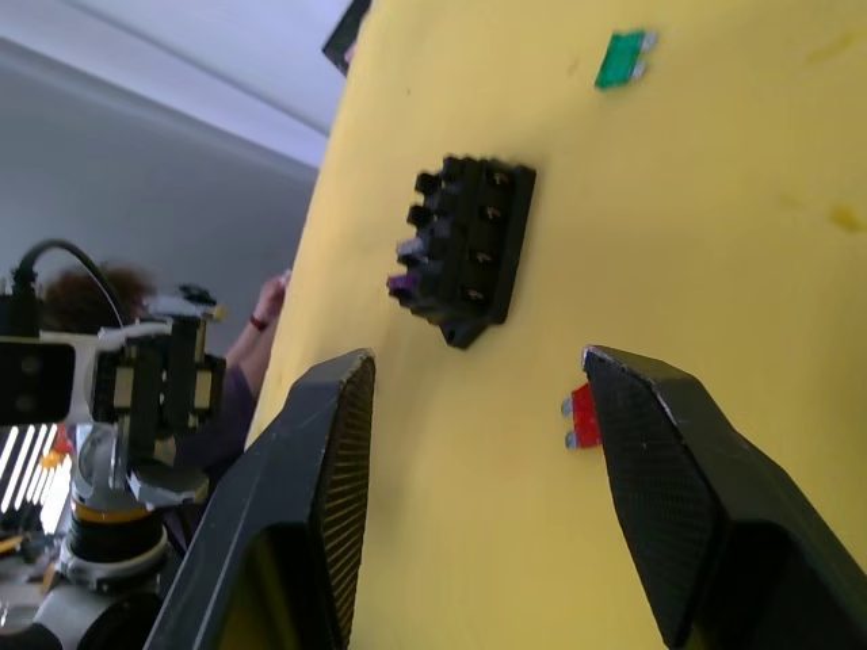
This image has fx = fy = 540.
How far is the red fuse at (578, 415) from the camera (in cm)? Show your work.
Actual span ≈ 1.6 cm
Opposite edges: (575, 391), (583, 448)
Span in the image = √((583 - 575)² + (448 - 391)²) = 58 px
Depth = focal length × actual span / span in the image = 540 × 1.6 / 58 = 14.9 cm
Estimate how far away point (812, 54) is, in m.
0.117
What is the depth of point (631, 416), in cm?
7.9
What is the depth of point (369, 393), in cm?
9.2
